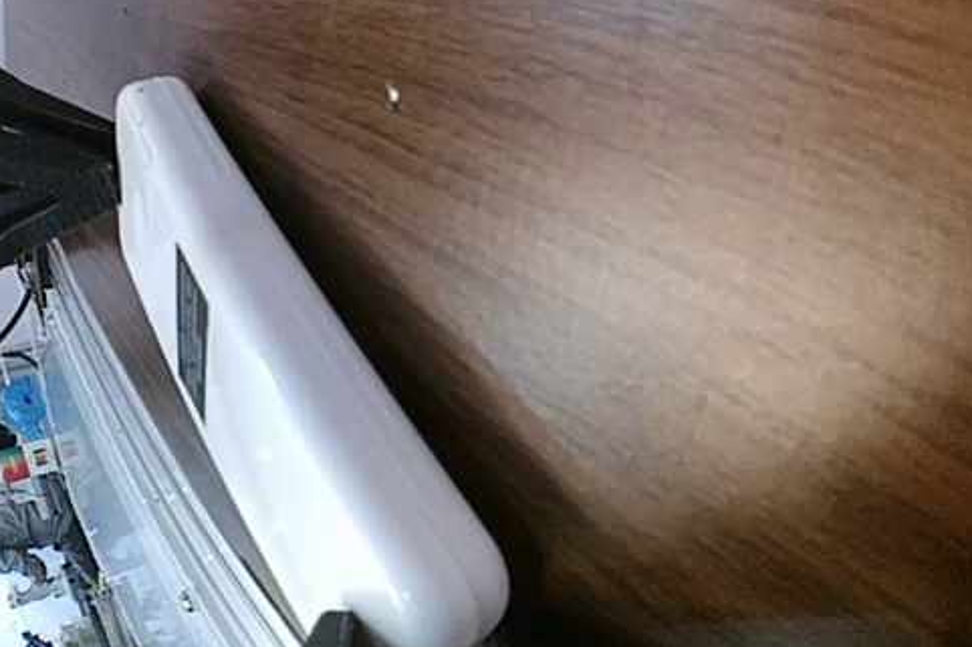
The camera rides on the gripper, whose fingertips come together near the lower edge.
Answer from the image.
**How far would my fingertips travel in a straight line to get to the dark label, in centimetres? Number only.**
7

